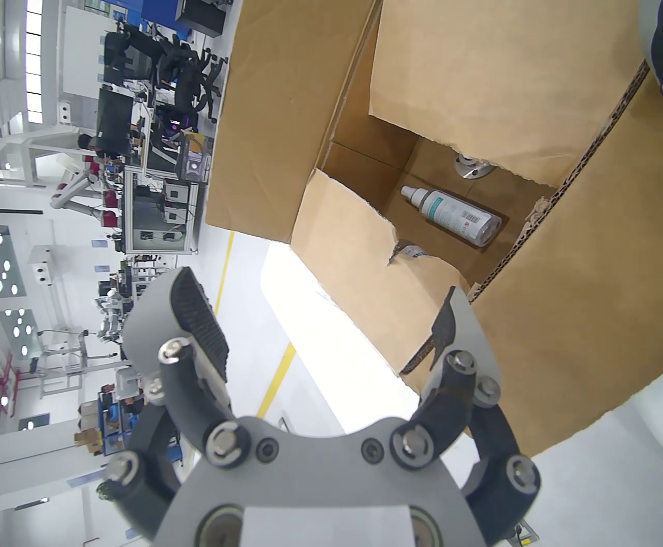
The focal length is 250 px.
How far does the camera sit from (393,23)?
0.221 metres

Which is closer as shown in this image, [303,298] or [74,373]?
[303,298]

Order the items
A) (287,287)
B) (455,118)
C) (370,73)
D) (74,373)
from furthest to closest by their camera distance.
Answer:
(74,373) > (287,287) > (370,73) > (455,118)

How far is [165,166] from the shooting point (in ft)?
9.170

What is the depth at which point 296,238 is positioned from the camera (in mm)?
354

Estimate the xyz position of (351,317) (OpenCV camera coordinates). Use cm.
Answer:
(3.2, 4.6, 28.0)

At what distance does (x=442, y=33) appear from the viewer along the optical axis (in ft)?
0.618

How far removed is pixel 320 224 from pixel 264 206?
83 mm

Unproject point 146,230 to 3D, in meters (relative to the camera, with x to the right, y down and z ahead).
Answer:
(-2.335, -0.606, 3.193)

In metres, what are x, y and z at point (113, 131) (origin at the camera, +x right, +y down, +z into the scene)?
(-2.327, -1.605, 2.576)

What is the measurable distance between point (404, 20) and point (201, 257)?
3.728 m

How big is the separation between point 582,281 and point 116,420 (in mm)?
7347

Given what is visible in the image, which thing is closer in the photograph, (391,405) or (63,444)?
(391,405)

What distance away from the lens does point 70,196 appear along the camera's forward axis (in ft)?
9.134

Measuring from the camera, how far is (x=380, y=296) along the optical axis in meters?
0.244

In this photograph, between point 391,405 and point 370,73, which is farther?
point 391,405

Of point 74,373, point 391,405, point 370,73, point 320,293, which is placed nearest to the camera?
point 370,73

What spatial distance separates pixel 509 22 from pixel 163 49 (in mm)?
3498

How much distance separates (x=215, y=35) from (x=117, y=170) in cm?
201.3

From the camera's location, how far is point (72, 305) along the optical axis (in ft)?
17.906

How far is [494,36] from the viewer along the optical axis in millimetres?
156

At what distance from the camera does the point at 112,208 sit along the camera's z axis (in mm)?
3303

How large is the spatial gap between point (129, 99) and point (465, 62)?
3899 mm
